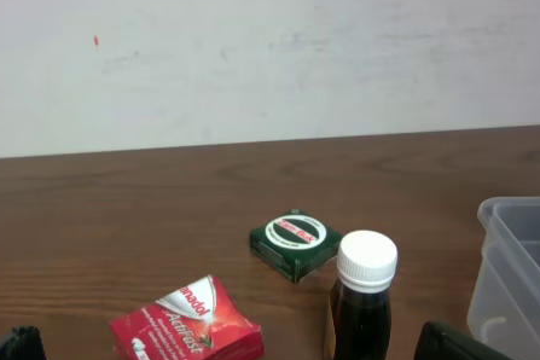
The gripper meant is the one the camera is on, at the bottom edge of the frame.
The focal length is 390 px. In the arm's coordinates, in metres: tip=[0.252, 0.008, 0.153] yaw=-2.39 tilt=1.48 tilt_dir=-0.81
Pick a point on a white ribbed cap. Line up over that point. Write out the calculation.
White ribbed cap: at (366, 250)
Spot straight below the gripper: below the picture
Error right in the picture ≈ 0.074 m
Error up in the picture ≈ 0.102 m
Picture right, in the arm's axes = (cos(yaw), sin(yaw)) = (cos(-2.39), sin(-2.39)) = (-0.731, -0.683)
Picture up, in the arm's axes = (-sin(yaw), cos(yaw)) = (0.683, -0.731)
Move = error right × picture right + error up × picture up = 0.074 × (-0.731, -0.683) + 0.102 × (0.683, -0.731) = (0.016, -0.125) m
Goal = tip + move = (0.252, 0.008) + (0.016, -0.125) = (0.268, -0.117) m
Length of the move = √(0.016² + (-0.125)²) = 0.126 m
Lined up before the move (within 0.02 m)? 0.126 ≥ 0.02, so no
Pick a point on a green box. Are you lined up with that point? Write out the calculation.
Green box: at (294, 242)
Spot straight below the gripper: below the picture
Error right in the picture ≈ 0.059 m
Error up in the picture ≈ 0.224 m
Picture right, in the arm's axes = (cos(yaw), sin(yaw)) = (cos(-2.39), sin(-2.39)) = (-0.731, -0.683)
Picture up, in the arm's axes = (-sin(yaw), cos(yaw)) = (0.683, -0.731)
Move = error right × picture right + error up × picture up = 0.059 × (-0.731, -0.683) + 0.224 × (0.683, -0.731) = (0.110, -0.204) m
Goal = tip + move = (0.252, 0.008) + (0.110, -0.204) = (0.362, -0.196) m
Length of the move = √(0.110² + (-0.204)²) = 0.232 m
Lined up (within 0.02 m)? 0.232 ≥ 0.02, so no
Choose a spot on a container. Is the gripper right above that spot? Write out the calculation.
Container: at (535, 317)
Spot straight below the gripper: below the picture
Error right in the picture ≈ 0.166 m
Error up in the picture ≈ 0.085 m
Picture right, in the arm's axes = (cos(yaw), sin(yaw)) = (cos(-2.39), sin(-2.39)) = (-0.731, -0.683)
Picture up, in the arm's axes = (-sin(yaw), cos(yaw)) = (0.683, -0.731)
Move = error right × picture right + error up × picture up = 0.166 × (-0.731, -0.683) + 0.085 × (0.683, -0.731) = (-0.063, -0.176) m
Goal = tip + move = (0.252, 0.008) + (-0.063, -0.176) = (0.189, -0.168) m
Length of the move = √((-0.063)² + (-0.176)²) = 0.187 m
Lined up (within 0.02 m)? 0.187 ≥ 0.02, so no
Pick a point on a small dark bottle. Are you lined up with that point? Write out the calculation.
Small dark bottle: at (358, 323)
Spot straight below the gripper: below the picture
Error right in the picture ≈ 0.071 m
Error up in the picture ≈ 0.088 m
Picture right, in the arm's axes = (cos(yaw), sin(yaw)) = (cos(-2.39), sin(-2.39)) = (-0.731, -0.683)
Picture up, in the arm's axes = (-sin(yaw), cos(yaw)) = (0.683, -0.731)
Move = error right × picture right + error up × picture up = 0.071 × (-0.731, -0.683) + 0.088 × (0.683, -0.731) = (0.008, -0.113) m
Goal = tip + move = (0.252, 0.008) + (0.008, -0.113) = (0.260, -0.105) m
Length of the move = √(0.008² + (-0.113)²) = 0.113 m
Lined up (within 0.02 m)? 0.113 ≥ 0.02, so no
